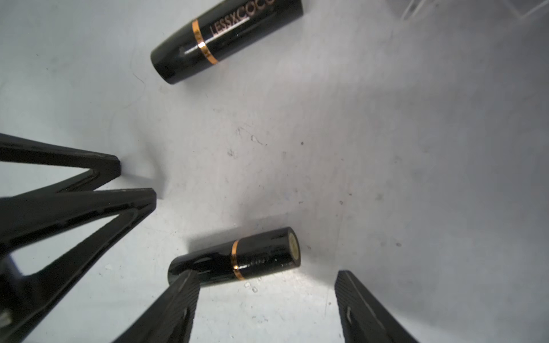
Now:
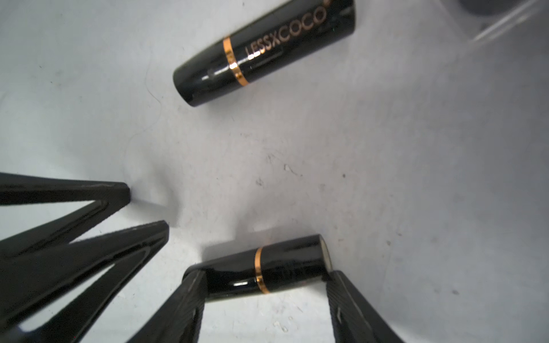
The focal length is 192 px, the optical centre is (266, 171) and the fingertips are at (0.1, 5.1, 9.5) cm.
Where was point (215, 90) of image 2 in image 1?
[187, 67]
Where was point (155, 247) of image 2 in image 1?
[143, 213]
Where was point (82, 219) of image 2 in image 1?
[75, 185]
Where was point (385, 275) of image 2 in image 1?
[339, 233]
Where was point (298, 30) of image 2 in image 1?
[253, 10]
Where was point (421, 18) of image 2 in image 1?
[362, 1]
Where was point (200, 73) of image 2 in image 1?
[173, 52]
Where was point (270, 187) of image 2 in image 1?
[240, 157]
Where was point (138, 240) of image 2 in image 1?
[127, 200]
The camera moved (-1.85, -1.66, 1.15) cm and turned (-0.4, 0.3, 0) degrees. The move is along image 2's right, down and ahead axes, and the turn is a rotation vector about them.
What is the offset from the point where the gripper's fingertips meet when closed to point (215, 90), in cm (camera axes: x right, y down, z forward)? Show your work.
Same point in image 1: (187, 67)
Lens distortion: small
Corrected for the turn = (187, 67) rotated by (0.4, -0.3, 0) degrees = (186, 65)
Parallax in x = 186 - 215 = -29 px
Pixels from centre = 186 - 266 = -80 px
Depth = (focal length * move right - pixels from centre * move ahead) / parallax = (192 * (-1.85) - (-80) * 1.15) / (-29) = (-355.2 - (-92)) / (-29) = -263.2 / (-29) = 9.1 cm
Right of the camera: about -2.4 cm
Down from the camera: about -3.6 cm
Offset = (right, down, depth) - fingertips = (-2.4, -3.6, 9.1) - (0.1, 5.1, 9.5) = (-2.5, -8.7, -0.4) cm
Would the fingertips close on that exact spot? no
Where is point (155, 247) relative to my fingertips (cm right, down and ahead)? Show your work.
Same point in image 1: (143, 213)
Lens distortion: small
Corrected for the turn = (143, 213) rotated by (0.4, -0.3, 0) degrees = (142, 212)
Parallax in y = 212 - 247 = -35 px
Pixels from centre = 212 - 171 = 41 px
Depth = (focal length * move down - pixels from centre * move ahead) / parallax = (192 * (-1.66) - 41 * 1.15) / (-35) = (-318.72 - 47.15) / (-35) = -365.87 / (-35) = 10.5 cm
Right of the camera: about -6.0 cm
Down from the camera: about 3.9 cm
Offset = (right, down, depth) - fingertips = (-6.0, 3.9, 10.5) - (0.1, 5.1, 9.5) = (-6.1, -1.2, 1.0) cm
Would the fingertips close on that exact spot? no
